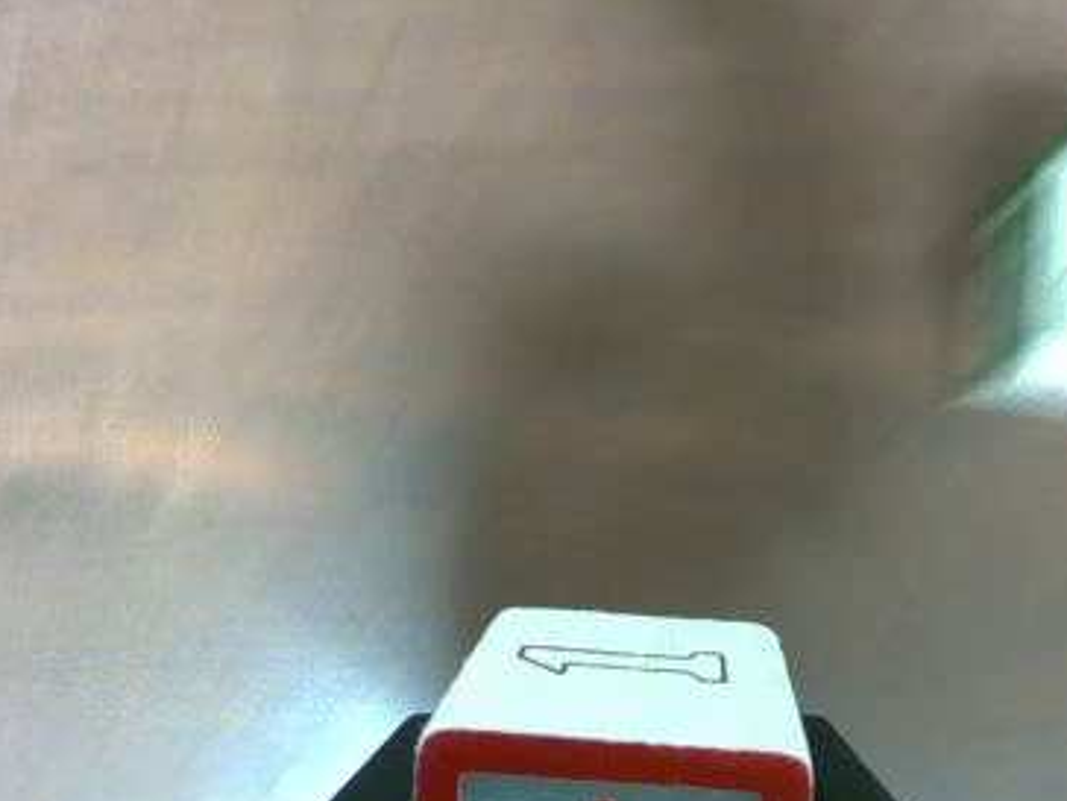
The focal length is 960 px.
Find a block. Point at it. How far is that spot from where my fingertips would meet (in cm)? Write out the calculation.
Where the fingertips would meet: pixel (593, 769), depth: about 9.5 cm
Block: pixel (611, 776), depth: about 7.1 cm
Forward = object depth - fingertip depth = 7.1 - 9.5 = -2.4 cm
Right of the fingertips: about 0.2 cm
Down from the fingertips: about -0.8 cm
Distance = sqrt(forward^2 + right^2 + down^2) = sqrt((-2.4)^2 + 0.2^2 + (-0.8)^2) = 2.5 cm
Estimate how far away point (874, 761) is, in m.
0.142
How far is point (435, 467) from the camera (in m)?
0.147
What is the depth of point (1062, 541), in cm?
14.3
